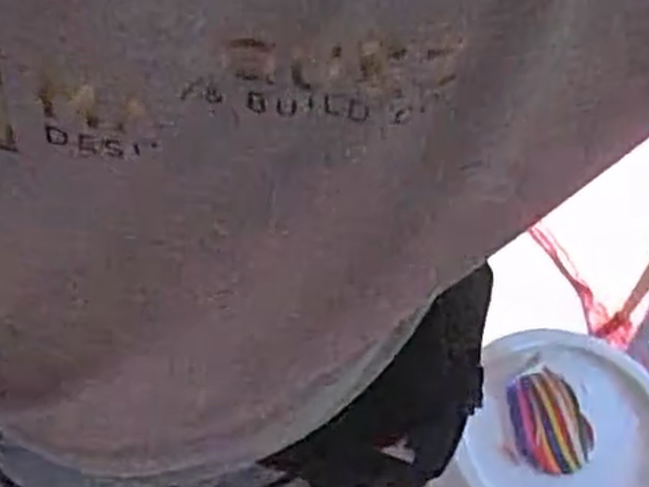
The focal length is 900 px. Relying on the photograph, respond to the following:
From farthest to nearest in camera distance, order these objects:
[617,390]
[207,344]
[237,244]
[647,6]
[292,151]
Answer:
[617,390] > [207,344] > [237,244] > [292,151] > [647,6]

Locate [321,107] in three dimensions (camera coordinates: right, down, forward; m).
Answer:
(-0.001, -0.043, 0.284)

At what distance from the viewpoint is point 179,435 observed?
415 millimetres

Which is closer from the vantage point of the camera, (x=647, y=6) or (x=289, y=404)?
(x=647, y=6)

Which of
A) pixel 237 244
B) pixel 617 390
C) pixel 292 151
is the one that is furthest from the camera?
pixel 617 390

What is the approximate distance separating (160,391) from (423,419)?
0.734 ft

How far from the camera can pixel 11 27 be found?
24.5 cm

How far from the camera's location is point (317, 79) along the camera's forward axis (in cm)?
27.6

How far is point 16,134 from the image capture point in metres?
0.277

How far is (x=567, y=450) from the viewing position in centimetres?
114.5

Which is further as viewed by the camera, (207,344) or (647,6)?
(207,344)

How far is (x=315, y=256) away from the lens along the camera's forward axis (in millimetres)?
333

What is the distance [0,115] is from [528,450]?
3.220 feet

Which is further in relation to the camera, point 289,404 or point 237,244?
point 289,404

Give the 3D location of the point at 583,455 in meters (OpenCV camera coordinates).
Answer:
(0.326, 0.267, 1.147)

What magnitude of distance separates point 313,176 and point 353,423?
30.2 centimetres

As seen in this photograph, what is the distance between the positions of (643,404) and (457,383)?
2.332 ft

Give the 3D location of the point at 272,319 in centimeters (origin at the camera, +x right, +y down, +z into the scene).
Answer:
(-2.1, 3.1, 36.4)

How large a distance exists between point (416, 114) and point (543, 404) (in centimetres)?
95.4

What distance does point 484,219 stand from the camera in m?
0.319

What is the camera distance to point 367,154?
0.294m

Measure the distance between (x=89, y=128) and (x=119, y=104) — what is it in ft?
0.053

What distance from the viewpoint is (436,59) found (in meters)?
0.269
